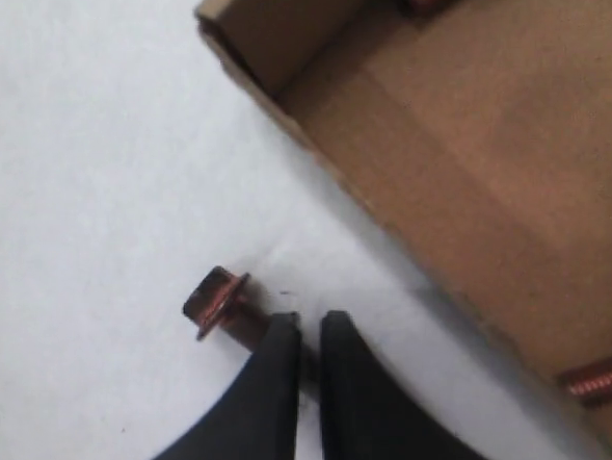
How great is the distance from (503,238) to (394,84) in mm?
49

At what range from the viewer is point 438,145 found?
0.133 metres

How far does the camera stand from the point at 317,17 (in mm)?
114

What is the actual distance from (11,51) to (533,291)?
15.6 centimetres

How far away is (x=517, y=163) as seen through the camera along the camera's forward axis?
0.132 meters

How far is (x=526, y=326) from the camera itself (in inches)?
5.14

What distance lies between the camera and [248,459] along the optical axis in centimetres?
6.6

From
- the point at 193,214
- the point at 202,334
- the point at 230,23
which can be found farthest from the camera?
the point at 193,214

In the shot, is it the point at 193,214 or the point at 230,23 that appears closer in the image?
the point at 230,23

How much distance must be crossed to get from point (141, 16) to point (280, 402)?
11.3 cm

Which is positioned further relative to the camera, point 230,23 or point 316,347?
point 316,347

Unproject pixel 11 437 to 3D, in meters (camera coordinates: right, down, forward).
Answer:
(-0.082, 0.058, 0.146)

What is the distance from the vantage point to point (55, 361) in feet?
0.473

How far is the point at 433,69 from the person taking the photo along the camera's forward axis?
5.20 inches

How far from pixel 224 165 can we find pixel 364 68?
4.6 cm

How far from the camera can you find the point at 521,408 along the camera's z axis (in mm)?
135

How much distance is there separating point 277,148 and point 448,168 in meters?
0.046

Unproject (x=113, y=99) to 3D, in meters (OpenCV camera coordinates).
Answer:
(-0.053, -0.036, 0.141)

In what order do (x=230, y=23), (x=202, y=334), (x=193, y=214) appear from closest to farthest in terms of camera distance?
1. (x=230, y=23)
2. (x=202, y=334)
3. (x=193, y=214)

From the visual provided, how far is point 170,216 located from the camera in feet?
0.462

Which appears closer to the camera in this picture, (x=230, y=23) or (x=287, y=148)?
(x=230, y=23)

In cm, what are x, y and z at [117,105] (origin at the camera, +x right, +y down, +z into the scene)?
(-5.2, -3.5, 14.1)

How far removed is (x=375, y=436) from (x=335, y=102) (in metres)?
0.088
